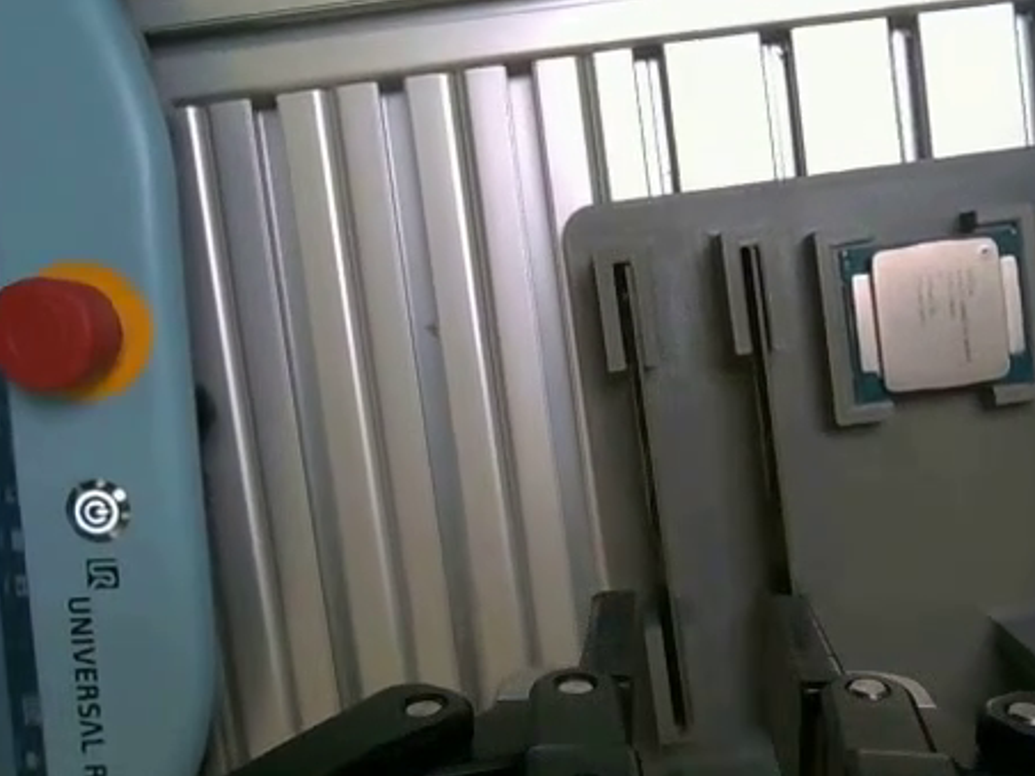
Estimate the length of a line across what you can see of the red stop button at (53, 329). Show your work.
Actual size ≈ 2.8 cm
Edges: (53, 280), (53, 392)
Size in the image = 392 − 280 = 112 px
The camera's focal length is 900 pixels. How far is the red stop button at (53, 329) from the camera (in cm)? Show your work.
Distance = focal length × actual size / size in the image = 900 × 2.8 / 112 = 22.5 cm
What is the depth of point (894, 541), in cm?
28.1
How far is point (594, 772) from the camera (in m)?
0.088
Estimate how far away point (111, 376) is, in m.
0.243
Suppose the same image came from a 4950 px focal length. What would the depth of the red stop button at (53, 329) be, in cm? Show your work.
Distance = focal length × actual size / size in the image = 4950 × 2.8 / 112 = 123.8 cm
